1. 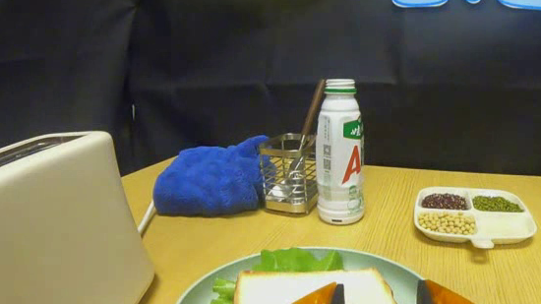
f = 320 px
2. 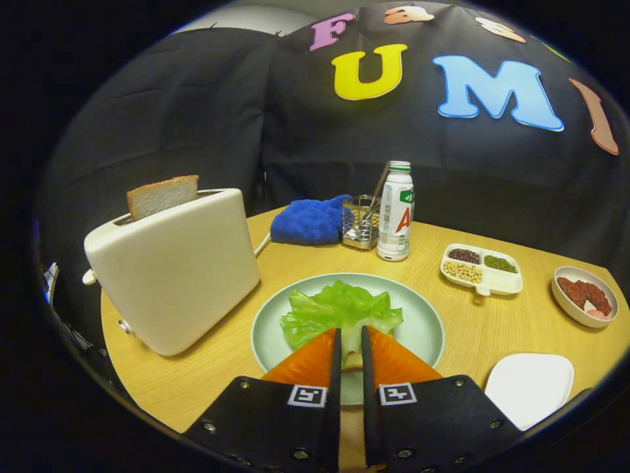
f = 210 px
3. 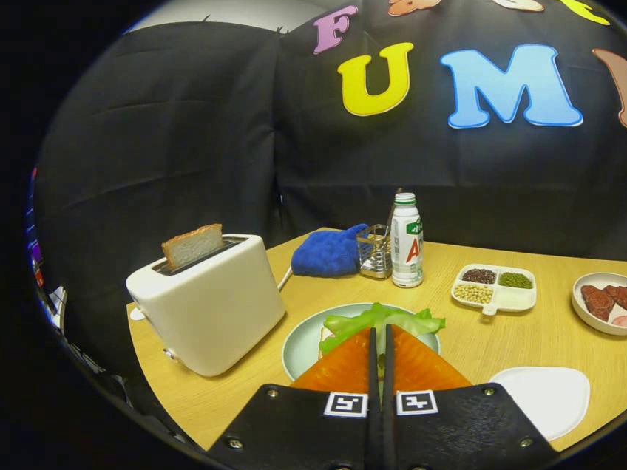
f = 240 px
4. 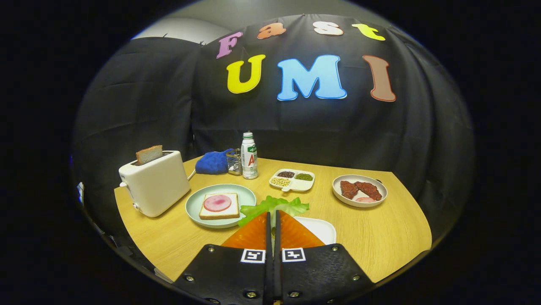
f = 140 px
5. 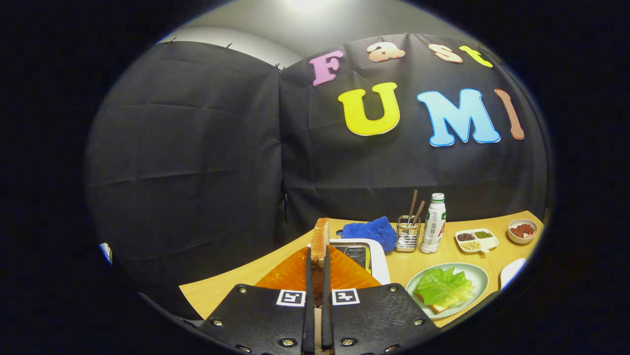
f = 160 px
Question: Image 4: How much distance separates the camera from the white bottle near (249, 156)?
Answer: roughly 20.8 in

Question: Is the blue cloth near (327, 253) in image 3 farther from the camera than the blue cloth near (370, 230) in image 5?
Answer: yep

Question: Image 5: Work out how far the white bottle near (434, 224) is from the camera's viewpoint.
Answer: roughly 13.7 in

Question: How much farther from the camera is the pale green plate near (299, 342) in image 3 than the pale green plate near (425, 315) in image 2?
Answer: 4.3 in

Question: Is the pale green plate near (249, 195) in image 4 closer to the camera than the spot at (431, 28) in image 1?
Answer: yep

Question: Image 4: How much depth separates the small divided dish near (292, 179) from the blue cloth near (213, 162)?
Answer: roughly 3.4 in

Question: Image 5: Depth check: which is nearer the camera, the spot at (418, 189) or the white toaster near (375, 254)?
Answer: the white toaster near (375, 254)

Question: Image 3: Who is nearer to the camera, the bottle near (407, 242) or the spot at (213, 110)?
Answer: the bottle near (407, 242)

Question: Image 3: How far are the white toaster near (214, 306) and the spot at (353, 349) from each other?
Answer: roughly 9.1 in

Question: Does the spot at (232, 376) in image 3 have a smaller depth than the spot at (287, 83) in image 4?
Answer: yep

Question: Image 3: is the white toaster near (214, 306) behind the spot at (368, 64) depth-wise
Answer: nope

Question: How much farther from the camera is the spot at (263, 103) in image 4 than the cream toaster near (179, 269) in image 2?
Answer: 20.9 in

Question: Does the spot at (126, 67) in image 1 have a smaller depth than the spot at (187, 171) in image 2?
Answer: nope

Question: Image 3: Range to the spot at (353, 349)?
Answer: roughly 4.4 in

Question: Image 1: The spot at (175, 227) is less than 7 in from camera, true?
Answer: nope

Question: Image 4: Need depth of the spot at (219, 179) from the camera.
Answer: roughly 21.9 in

